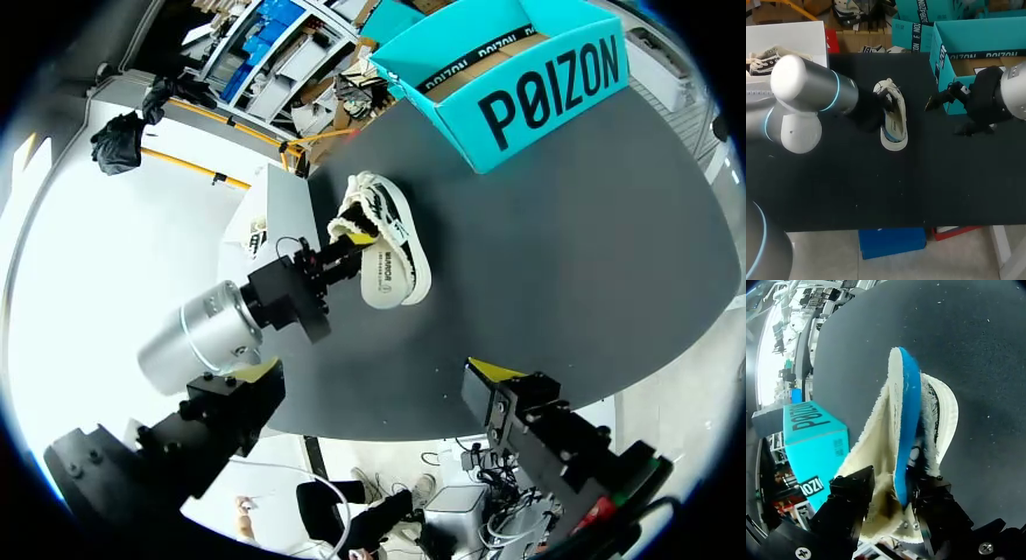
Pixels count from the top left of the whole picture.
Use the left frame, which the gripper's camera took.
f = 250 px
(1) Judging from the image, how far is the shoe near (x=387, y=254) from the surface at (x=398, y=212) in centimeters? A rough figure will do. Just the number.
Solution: 7
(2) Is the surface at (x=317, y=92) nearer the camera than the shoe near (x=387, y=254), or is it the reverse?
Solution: shoe near (x=387, y=254)
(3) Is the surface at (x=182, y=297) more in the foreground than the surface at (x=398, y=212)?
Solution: No
